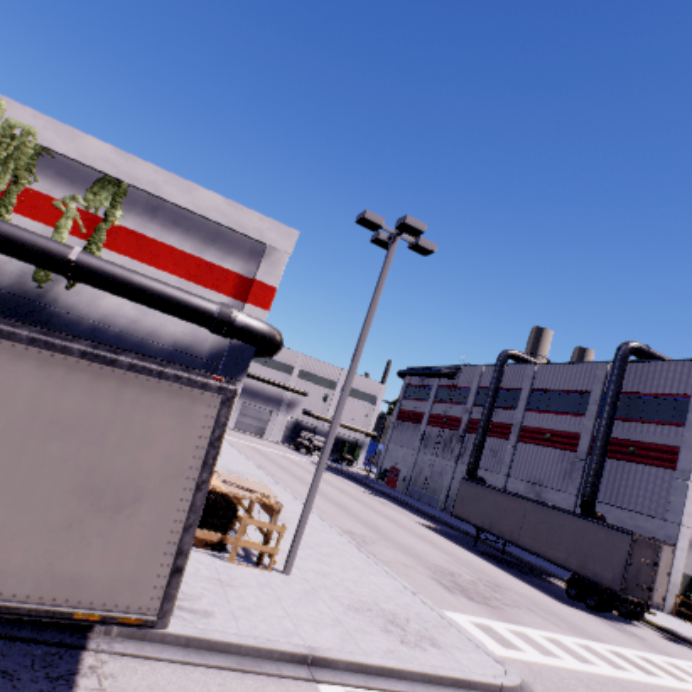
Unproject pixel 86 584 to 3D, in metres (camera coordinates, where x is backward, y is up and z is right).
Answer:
(-5.85, -2.52, -2.71)

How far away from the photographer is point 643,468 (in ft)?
109

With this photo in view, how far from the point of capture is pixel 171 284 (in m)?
20.2

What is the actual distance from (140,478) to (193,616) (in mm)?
4920

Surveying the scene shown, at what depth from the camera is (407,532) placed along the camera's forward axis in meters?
31.2

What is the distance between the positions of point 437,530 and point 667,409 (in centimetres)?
1697

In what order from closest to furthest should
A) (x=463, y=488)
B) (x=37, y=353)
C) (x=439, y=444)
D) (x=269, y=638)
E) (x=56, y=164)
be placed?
(x=37, y=353)
(x=269, y=638)
(x=56, y=164)
(x=463, y=488)
(x=439, y=444)

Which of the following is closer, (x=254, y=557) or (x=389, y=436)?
(x=254, y=557)

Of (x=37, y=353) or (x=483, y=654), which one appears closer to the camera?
(x=37, y=353)

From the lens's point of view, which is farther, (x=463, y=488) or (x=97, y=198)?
(x=463, y=488)

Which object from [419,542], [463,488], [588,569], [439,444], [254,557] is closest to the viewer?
[254,557]

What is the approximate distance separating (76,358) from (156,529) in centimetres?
205

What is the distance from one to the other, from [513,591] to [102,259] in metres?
21.0

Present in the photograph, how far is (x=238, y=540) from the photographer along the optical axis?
13.7 metres

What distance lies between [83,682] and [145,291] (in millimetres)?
13234

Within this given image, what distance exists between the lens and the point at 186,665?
8.47m

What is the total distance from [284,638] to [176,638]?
202 cm

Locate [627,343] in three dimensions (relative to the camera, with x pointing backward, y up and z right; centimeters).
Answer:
(-3611, 14, 1942)

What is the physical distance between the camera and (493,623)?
1659 centimetres

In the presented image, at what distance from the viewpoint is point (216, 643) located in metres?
9.05

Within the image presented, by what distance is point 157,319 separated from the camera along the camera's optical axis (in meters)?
20.0

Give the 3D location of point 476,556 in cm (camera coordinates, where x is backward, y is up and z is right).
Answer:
(-3040, -1201, 753)

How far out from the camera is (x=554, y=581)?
2997 centimetres
